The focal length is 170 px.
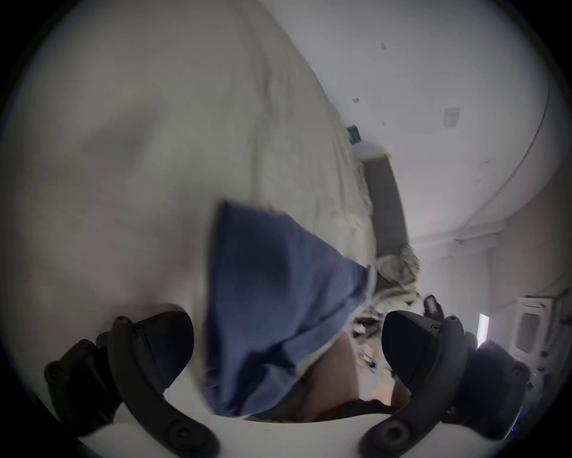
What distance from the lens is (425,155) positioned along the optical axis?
1186 millimetres

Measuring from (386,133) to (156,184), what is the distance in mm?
1527

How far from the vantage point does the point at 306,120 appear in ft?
0.874

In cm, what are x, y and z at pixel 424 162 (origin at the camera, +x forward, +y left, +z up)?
(128.5, -142.9, 69.4)

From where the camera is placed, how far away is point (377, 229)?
1.067m

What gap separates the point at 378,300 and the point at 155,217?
1.182m

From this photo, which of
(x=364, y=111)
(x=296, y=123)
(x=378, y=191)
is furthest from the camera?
(x=378, y=191)

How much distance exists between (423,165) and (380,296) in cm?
144.3

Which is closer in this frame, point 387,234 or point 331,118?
point 331,118

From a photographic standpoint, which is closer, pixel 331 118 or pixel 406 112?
pixel 331 118

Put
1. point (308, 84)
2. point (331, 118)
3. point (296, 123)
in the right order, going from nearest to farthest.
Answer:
point (296, 123) → point (308, 84) → point (331, 118)

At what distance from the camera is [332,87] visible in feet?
2.543

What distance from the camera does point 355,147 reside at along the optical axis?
1270 millimetres

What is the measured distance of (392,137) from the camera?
43.31 inches

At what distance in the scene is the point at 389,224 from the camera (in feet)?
3.384

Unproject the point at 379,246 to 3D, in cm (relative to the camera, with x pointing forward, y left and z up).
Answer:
(102.7, -62.9, -11.0)

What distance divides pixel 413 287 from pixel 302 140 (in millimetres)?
1125

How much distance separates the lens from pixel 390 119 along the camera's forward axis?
3.074 feet

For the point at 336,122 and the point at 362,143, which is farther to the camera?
the point at 362,143

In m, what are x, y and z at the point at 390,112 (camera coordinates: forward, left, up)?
(0.875, -0.749, 0.838)

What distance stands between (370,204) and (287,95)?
105.7 centimetres

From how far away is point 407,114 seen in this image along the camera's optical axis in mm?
843

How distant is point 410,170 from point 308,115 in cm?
177.3
